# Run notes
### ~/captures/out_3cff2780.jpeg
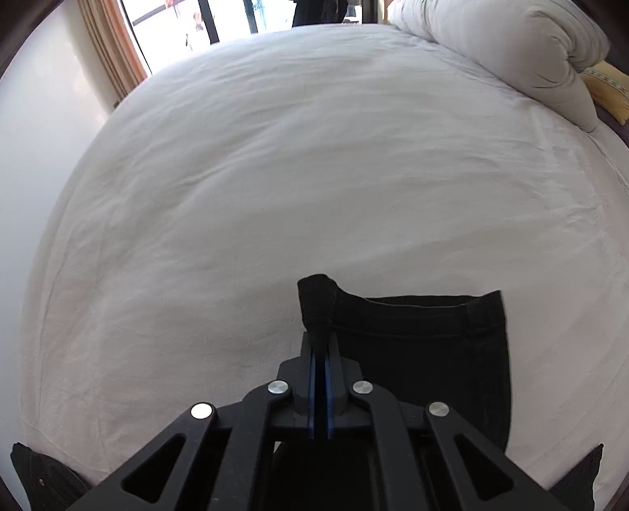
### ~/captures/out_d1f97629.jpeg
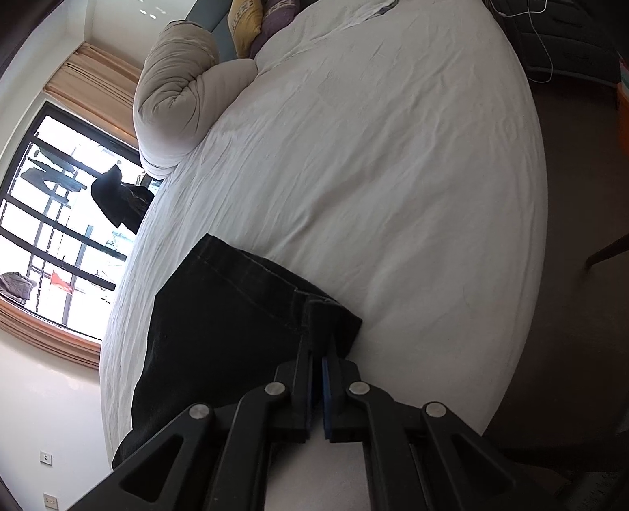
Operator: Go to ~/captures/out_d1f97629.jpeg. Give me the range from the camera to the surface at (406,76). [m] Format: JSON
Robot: {"result_m": 0.228}
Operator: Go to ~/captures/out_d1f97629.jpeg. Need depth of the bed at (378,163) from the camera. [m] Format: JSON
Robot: {"result_m": 0.192}
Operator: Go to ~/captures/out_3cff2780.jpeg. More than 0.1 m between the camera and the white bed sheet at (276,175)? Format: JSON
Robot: {"result": true}
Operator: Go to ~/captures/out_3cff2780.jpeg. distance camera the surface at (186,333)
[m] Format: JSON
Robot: {"result_m": 0.154}
